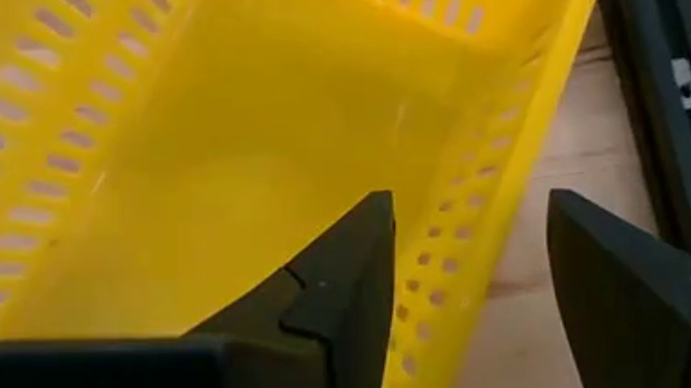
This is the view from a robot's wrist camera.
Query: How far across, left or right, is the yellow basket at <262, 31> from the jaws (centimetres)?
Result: Just about 6.0 cm to the left.
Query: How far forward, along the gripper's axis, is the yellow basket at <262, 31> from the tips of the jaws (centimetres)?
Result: 8.4 cm from the fingertips.
